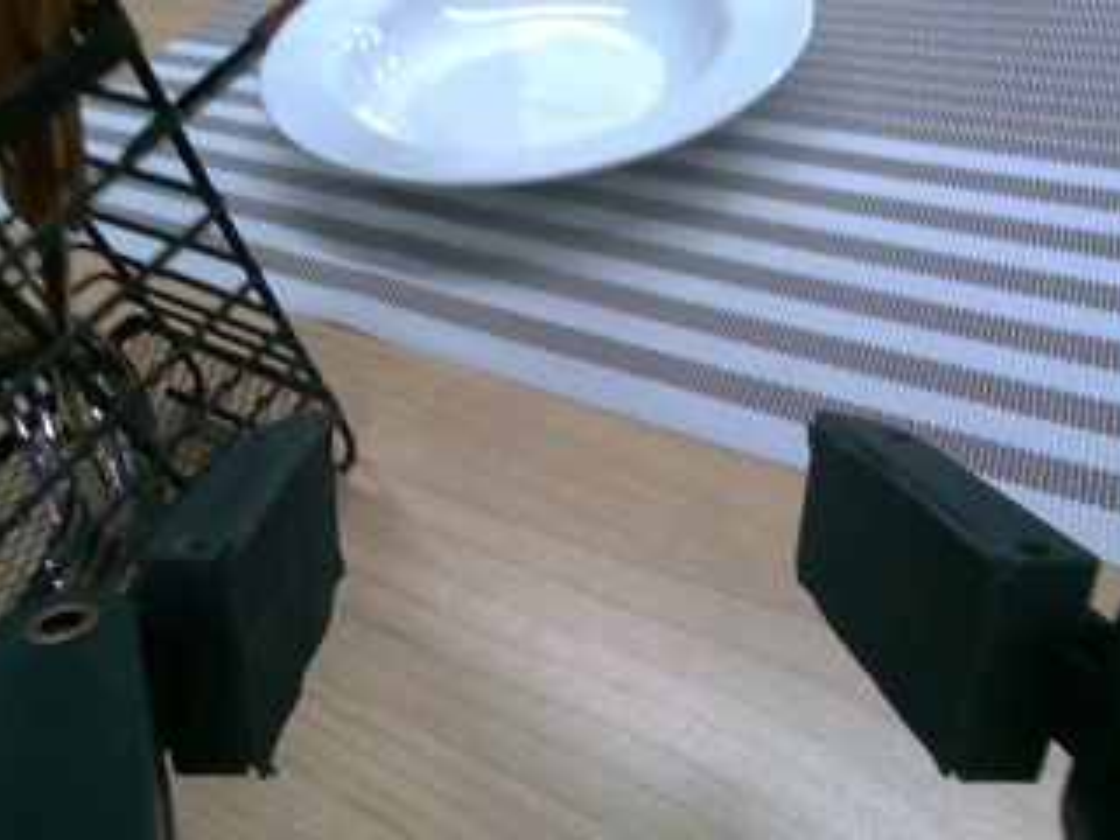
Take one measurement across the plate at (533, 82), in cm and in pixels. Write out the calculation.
True size ≈ 18.3 cm
Opposite edges: (260, 92), (764, 92)
Apparent size = 764 - 260 = 504 px
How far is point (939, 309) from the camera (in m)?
0.222
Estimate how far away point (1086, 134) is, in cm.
25.8
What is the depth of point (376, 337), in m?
0.250
